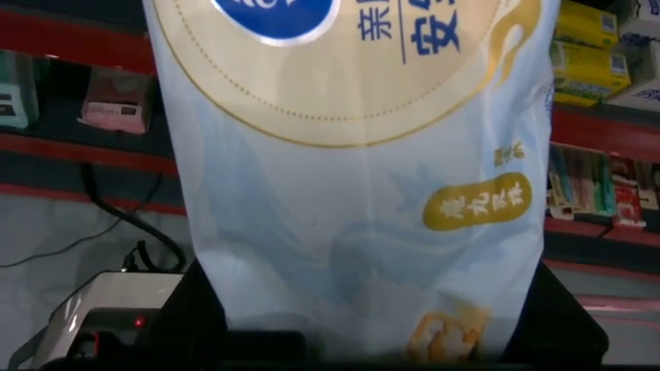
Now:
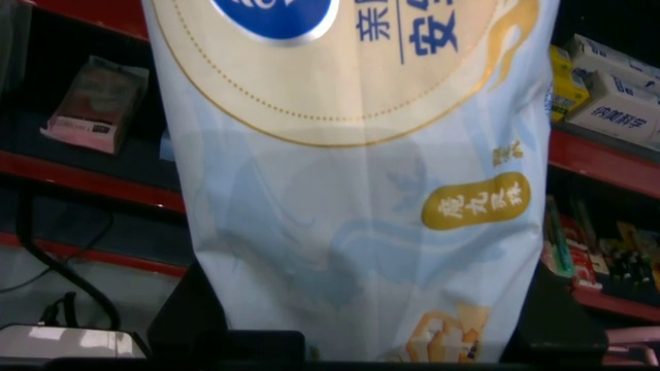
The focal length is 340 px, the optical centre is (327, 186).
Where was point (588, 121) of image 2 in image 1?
[631, 101]
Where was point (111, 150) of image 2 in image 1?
[142, 131]
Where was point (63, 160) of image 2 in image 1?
[104, 144]
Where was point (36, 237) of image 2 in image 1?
[103, 196]
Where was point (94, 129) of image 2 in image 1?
[122, 112]
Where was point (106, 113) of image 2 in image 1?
[130, 94]
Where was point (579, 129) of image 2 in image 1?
[618, 109]
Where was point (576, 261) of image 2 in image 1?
[621, 198]
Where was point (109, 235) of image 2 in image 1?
[162, 189]
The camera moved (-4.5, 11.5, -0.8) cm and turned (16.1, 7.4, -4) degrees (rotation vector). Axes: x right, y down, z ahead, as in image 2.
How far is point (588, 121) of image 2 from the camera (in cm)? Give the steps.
Same point in image 1: (631, 101)
Lens distortion: small
With the camera's turn undone = (631, 101) rotated by (-16.1, -7.4, 4) degrees = (556, 219)
Parallax in y = 219 - 121 = 98 px
Pixels from centre = 219 - 186 = 33 px
Depth = (focal length × move down - pixels from centre × move ahead) / parallax = (340 × 11.5 - 33 × (-0.8)) / 98 = (3910 - (-26.4)) / 98 = 3936.4 / 98 = 40.2 cm
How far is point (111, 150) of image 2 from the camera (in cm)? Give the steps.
Same point in image 1: (142, 131)
Lens distortion: small
With the camera's turn undone = (142, 131) rotated by (-16.1, -7.4, 4) degrees = (84, 211)
Parallax in y = 211 - 150 = 61 px
Pixels from centre = 211 - 186 = 25 px
Depth = (focal length × move down - pixels from centre × move ahead) / parallax = (340 × 11.5 - 25 × (-0.8)) / 61 = (3910 - (-20)) / 61 = 3930 / 61 = 64.4 cm
